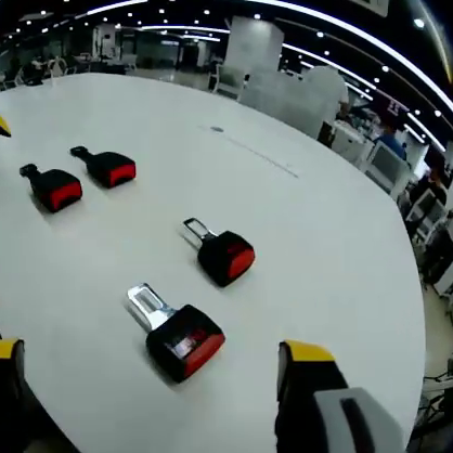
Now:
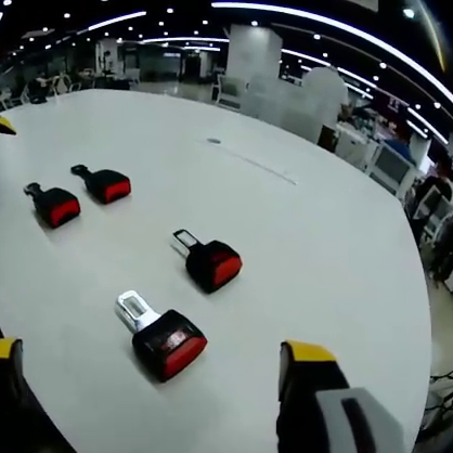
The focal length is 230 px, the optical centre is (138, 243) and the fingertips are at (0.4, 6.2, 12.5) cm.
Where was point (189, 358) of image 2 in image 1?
[207, 356]
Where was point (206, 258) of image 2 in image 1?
[221, 250]
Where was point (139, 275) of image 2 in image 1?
[149, 267]
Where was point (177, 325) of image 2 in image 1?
[195, 322]
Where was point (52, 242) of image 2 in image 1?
[52, 228]
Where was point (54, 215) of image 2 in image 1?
[54, 198]
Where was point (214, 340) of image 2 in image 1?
[231, 338]
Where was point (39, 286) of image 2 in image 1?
[38, 276]
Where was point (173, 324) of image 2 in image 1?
[192, 321]
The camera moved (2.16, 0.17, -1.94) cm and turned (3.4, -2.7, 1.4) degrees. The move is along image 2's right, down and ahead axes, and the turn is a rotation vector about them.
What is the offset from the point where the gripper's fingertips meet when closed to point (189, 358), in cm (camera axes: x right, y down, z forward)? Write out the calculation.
Match in image 1: (207, 356)
Lens distortion: too large to triangulate
Estimated depth ≈ 16.6 cm
Right of the camera ≈ 4.0 cm
Down from the camera ≈ 9.3 cm
Offset = (right, down, depth) − fingertips = (4.0, 9.3, 16.6) − (0.4, 6.2, 12.5) = (3.6, 3.1, 4.1) cm
Between the fingers? no
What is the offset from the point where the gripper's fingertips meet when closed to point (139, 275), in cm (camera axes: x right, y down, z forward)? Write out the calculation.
Match in image 1: (149, 267)
Lens distortion: small
With the camera's turn undone = (149, 267) rotated by (-3.4, 2.7, -1.4) degrees = (161, 281)
Parallax in x = 161 − 139 = 22 px
Pixels from centre = 161 − 138 = 23 px
Depth = (focal length × move right − pixels from centre × move ahead) / parallax = (230 × 2.16 − 23 × (-1.94)) / 22 = (496.8 − (-44.62)) / 22 = 541.42 / 22 = 24.6 cm
Right of the camera = (x − centre x) × depth / focal length = (139 − 138) × 24.6 / 230 = 0.1 cm
Down from the camera = (y − centre y) × depth / focal length = (275 − 243) × 24.6 / 230 = 3.4 cm
Offset = (right, down, depth) − fingertips = (0.1, 3.4, 24.6) − (0.4, 6.2, 12.5) = (-0.3, -2.8, 12.1) cm
Between the fingers? no
